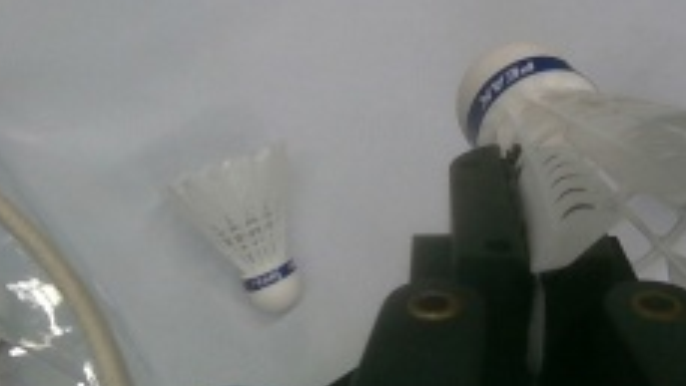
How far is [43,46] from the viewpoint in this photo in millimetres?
341

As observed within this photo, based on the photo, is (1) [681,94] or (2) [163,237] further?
(1) [681,94]

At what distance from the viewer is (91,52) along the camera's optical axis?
34.7 cm

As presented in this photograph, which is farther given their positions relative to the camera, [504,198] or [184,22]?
[184,22]

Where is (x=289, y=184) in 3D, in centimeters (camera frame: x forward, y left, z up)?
(35.8, 2.8, 0.5)

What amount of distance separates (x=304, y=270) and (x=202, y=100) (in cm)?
10.5

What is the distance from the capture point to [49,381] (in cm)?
30.1

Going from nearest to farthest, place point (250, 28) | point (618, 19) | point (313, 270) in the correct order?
1. point (313, 270)
2. point (250, 28)
3. point (618, 19)

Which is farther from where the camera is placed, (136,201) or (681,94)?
(681,94)

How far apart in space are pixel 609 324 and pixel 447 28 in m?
0.37

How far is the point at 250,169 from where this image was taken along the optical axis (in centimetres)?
29.7

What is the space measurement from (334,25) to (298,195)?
0.362 ft

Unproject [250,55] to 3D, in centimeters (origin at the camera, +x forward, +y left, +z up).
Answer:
(37.2, 5.1, 7.8)

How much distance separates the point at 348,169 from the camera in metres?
0.37

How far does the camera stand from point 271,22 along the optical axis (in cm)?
38.1

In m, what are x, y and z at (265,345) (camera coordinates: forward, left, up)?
(0.332, 0.037, -0.075)

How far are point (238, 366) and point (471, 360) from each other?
27.8 centimetres

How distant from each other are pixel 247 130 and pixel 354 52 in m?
0.08

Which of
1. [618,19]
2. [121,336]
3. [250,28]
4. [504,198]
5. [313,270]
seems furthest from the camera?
[618,19]

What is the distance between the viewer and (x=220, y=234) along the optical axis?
0.31 metres

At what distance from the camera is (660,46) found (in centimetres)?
47.4

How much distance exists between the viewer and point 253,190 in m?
0.30

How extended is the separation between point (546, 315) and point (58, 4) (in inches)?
13.31
